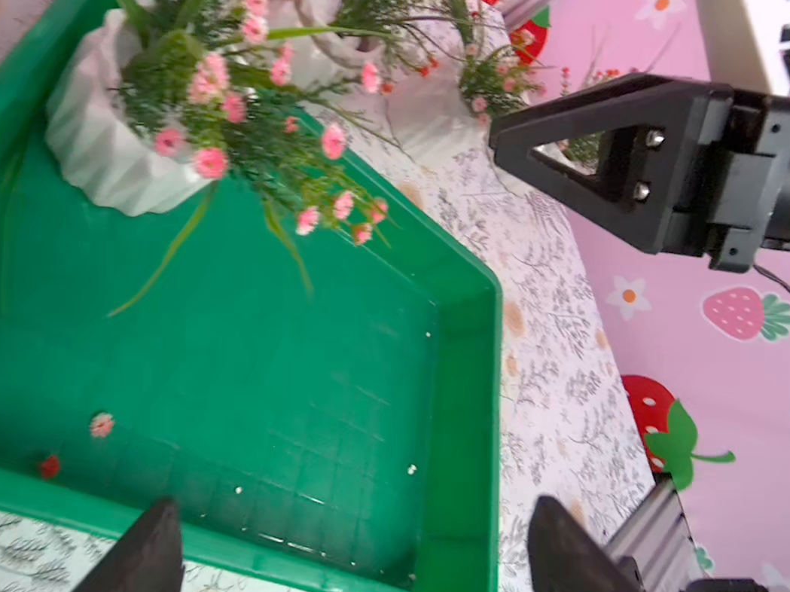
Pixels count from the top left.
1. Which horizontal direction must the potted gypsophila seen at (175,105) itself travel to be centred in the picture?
right
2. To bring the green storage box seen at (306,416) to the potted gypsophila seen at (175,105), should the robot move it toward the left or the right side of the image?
left
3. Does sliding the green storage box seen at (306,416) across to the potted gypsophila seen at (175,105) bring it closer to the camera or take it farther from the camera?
closer
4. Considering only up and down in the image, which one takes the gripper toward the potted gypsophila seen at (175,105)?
up
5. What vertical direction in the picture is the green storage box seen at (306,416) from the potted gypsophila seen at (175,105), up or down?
down
